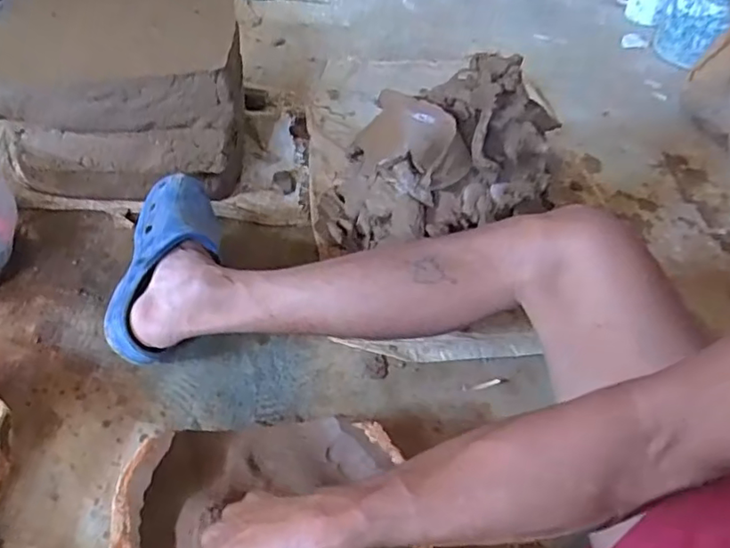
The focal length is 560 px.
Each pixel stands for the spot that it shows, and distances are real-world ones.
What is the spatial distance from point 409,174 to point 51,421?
0.511m

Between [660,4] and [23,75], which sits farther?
[660,4]

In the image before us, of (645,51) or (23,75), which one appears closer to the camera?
(23,75)

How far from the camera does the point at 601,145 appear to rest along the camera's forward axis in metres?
1.032

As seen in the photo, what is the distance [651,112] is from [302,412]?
861 millimetres

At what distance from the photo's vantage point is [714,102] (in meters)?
1.038

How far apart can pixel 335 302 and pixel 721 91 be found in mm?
804

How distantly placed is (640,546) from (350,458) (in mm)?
243

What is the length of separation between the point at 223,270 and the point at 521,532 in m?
0.379

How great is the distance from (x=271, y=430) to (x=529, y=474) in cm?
27.3

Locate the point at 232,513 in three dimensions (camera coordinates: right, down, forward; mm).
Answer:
(-100, 182, 398)

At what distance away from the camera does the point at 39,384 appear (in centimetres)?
57.8

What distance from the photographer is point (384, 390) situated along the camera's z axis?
65.5 cm

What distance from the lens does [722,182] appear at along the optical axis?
1.010m

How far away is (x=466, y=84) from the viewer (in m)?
0.745

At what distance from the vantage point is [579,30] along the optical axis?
1.332 m

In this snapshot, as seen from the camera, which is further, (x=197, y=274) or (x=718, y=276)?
(x=718, y=276)

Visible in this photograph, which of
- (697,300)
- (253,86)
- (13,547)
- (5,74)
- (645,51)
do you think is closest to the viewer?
(13,547)

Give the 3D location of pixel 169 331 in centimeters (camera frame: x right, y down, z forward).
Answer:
(-21.4, 6.3, 58.0)

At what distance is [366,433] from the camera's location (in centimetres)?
54.5

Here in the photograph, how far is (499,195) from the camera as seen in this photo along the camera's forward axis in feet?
2.389

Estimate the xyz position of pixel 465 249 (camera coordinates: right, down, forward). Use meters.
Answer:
(0.093, -0.021, 0.582)

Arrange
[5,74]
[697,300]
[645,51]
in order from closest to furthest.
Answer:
[5,74] → [697,300] → [645,51]
